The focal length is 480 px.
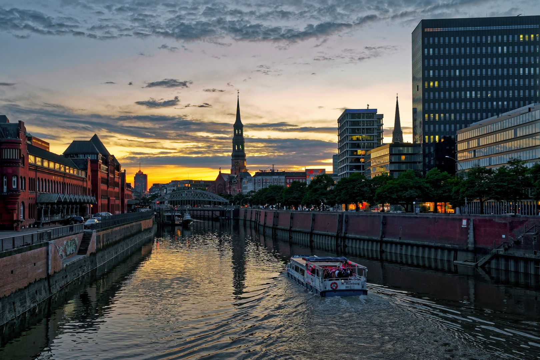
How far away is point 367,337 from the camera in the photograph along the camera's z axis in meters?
32.1

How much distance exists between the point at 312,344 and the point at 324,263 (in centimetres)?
2198

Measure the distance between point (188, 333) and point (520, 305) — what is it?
2913cm

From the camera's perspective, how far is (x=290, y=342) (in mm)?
31797

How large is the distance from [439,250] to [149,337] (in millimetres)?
52905

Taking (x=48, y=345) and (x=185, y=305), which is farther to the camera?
(x=185, y=305)

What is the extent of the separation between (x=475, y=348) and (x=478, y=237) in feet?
132

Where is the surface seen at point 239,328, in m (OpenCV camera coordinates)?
(-2.28, 11.06, 35.59)

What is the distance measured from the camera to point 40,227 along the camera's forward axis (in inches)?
2859

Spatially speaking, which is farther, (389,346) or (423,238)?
(423,238)

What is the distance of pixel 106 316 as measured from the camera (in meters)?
40.4

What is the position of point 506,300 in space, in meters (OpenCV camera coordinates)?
(21.91, 11.18, 44.22)

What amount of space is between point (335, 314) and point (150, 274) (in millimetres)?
32454

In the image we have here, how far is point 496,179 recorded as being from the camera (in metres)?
79.8

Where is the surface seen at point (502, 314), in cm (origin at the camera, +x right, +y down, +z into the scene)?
(1913, 1106, 3928)

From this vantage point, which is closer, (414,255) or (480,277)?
(480,277)

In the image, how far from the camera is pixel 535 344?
31391 mm

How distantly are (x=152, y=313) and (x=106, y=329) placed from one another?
16.5 ft

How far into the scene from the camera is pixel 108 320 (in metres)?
38.9

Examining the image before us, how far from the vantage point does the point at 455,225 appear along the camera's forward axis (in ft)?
236

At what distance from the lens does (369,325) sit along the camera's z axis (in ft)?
114

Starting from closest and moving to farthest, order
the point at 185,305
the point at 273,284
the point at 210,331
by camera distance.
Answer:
the point at 210,331
the point at 185,305
the point at 273,284

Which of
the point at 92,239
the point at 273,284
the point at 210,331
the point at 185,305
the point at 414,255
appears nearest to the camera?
the point at 210,331
